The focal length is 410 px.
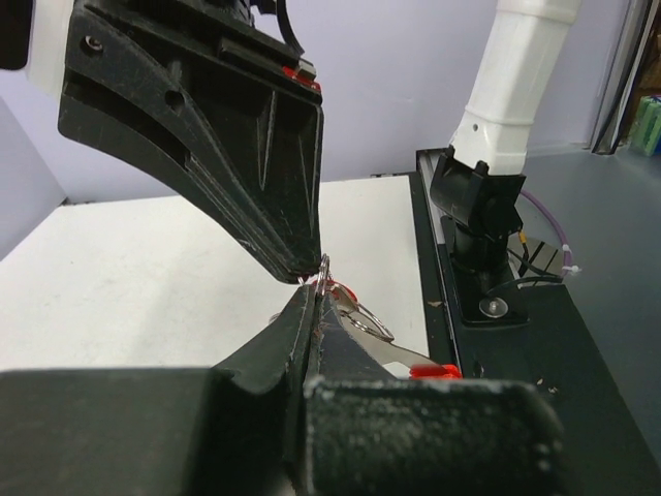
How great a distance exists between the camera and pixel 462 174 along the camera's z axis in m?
0.414

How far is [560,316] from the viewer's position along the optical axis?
43.3 centimetres

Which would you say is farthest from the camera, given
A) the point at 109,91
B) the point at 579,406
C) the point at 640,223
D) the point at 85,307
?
the point at 85,307

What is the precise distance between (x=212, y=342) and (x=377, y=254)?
0.242 m

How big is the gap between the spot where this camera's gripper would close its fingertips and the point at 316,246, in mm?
22

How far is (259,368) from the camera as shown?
7.8cm

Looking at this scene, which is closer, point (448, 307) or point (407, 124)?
point (448, 307)

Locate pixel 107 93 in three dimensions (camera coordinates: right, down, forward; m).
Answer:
(-0.088, -0.064, 0.161)

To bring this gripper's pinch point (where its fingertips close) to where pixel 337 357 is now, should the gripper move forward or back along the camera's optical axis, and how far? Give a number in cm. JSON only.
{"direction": "back", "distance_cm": 6.3}

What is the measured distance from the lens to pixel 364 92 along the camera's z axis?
68.4 cm

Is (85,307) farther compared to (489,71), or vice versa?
(85,307)

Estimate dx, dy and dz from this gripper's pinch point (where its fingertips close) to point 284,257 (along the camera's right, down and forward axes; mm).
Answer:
(-12, -15, 4)

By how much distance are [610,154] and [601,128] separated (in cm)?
4.7

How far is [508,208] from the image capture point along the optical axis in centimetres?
41.5

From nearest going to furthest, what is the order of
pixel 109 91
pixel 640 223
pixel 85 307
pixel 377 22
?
pixel 109 91 → pixel 640 223 → pixel 85 307 → pixel 377 22

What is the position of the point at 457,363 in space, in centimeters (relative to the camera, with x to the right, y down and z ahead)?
(13.3, 11.4, 41.8)

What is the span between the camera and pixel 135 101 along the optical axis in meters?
0.154

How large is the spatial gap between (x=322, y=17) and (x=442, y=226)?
1.203ft

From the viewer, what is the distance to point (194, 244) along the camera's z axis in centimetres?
64.2

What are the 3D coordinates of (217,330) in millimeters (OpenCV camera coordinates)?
(-136, 95, 496)

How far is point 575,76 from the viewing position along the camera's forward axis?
62.5 centimetres

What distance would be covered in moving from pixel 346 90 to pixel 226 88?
1.847 ft

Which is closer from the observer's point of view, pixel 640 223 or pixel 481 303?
pixel 481 303

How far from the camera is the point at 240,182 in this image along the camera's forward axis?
0.502 feet

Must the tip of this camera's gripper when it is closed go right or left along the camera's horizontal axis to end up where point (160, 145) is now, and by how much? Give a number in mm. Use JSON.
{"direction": "left", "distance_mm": 64}

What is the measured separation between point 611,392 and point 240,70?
1.332 feet

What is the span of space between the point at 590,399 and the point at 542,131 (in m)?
0.487
